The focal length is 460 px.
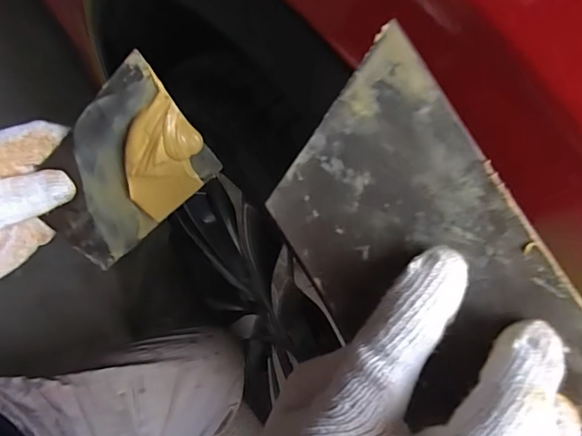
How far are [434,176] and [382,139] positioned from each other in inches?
0.85

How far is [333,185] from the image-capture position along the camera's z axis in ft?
0.551

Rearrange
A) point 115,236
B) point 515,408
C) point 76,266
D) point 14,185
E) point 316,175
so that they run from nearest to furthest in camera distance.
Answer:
point 515,408 < point 316,175 < point 14,185 < point 115,236 < point 76,266

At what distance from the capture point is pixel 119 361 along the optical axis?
60.5cm

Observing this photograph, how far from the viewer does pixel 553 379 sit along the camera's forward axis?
0.442ft

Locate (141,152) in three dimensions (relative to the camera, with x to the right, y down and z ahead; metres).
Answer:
(-0.082, -0.036, 0.254)

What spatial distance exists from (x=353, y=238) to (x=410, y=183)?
0.028 meters

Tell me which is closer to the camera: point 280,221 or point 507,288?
point 507,288

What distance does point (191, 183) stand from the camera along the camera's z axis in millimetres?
270

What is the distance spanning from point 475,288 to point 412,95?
0.068 m

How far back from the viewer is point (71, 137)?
10.59 inches

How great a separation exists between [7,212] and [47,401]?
370mm

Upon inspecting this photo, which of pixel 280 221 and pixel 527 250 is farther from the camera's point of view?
pixel 280 221

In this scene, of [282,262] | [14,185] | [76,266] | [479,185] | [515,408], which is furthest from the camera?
[76,266]

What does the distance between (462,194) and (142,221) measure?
0.206m

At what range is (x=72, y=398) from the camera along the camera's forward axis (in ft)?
1.788

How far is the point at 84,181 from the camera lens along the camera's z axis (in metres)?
0.282

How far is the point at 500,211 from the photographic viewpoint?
0.149 metres

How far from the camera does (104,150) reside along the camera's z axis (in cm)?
26.8

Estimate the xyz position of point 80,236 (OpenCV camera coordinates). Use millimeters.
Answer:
(-142, 13, 306)

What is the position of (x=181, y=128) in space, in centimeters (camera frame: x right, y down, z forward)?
(-6.0, -4.9, 25.4)

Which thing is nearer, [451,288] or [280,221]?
[451,288]

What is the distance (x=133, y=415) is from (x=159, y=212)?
390 mm
